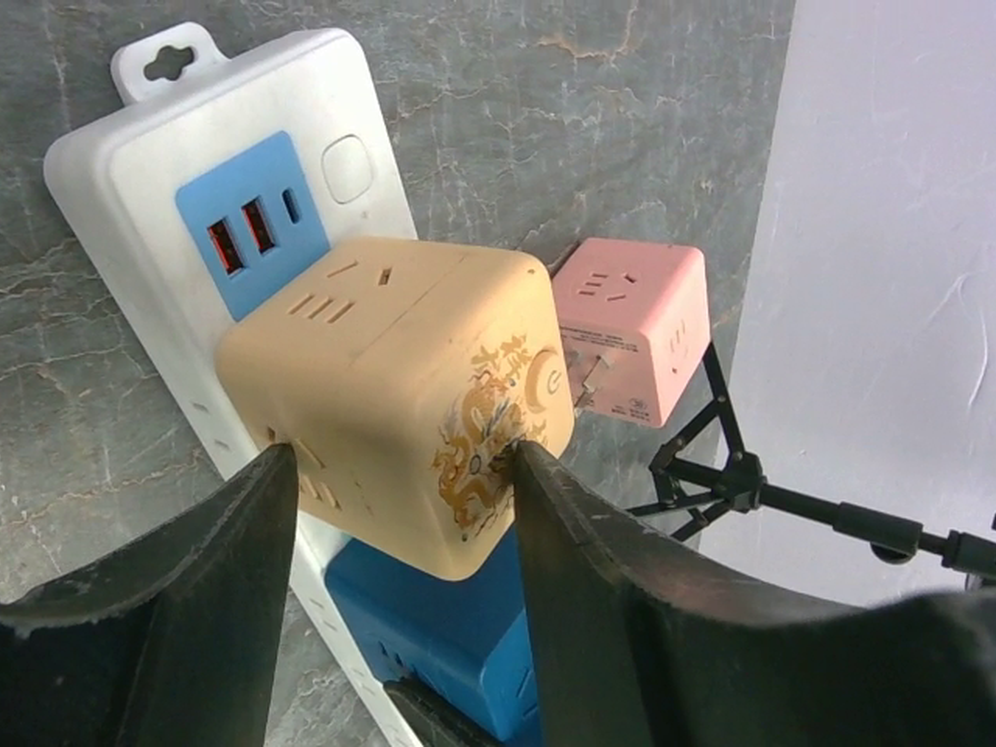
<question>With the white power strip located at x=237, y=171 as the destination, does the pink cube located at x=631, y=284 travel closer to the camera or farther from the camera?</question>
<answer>Closer.</answer>
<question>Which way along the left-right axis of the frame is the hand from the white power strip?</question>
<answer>Right.</answer>
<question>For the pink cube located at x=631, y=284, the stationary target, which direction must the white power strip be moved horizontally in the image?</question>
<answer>Right.</answer>
